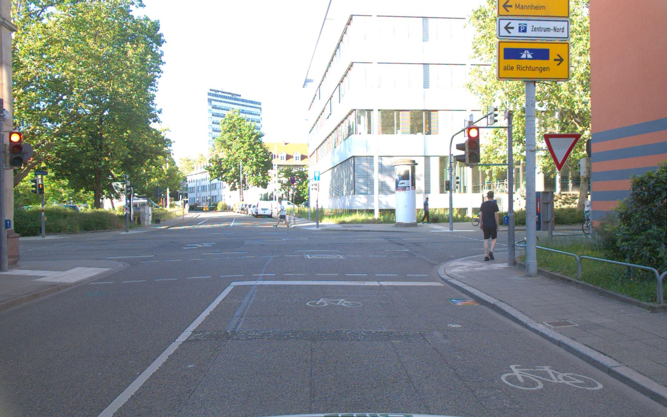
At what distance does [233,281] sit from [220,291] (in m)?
1.25

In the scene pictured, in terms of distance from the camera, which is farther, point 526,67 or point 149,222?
point 149,222

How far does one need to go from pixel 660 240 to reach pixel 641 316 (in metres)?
1.93

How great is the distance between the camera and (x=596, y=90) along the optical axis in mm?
17097

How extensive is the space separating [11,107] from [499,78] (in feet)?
39.6

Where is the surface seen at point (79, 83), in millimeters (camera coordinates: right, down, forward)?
(-13633, -6047, 29403)

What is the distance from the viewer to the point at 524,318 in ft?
25.8

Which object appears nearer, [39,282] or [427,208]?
[39,282]

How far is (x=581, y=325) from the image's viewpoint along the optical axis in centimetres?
720

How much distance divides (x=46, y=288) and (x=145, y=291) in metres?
2.15

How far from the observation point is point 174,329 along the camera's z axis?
23.4ft

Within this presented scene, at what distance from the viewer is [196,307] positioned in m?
8.72

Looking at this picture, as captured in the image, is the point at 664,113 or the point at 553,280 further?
the point at 664,113

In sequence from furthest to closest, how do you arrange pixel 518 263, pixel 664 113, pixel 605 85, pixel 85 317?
pixel 605 85 > pixel 664 113 > pixel 518 263 > pixel 85 317

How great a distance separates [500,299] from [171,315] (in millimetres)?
5142

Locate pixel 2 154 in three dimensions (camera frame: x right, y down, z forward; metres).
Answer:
(-8.10, -1.16, 13.52)

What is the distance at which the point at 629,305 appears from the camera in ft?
26.5

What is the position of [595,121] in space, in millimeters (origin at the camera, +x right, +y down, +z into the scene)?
(7852, -2450, 17144)

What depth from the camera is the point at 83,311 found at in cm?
888

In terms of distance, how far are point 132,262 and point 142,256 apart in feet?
4.94

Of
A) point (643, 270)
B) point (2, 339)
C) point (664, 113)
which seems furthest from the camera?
point (664, 113)

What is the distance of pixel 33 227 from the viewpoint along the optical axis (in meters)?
32.2

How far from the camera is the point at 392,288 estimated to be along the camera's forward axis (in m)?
10.7
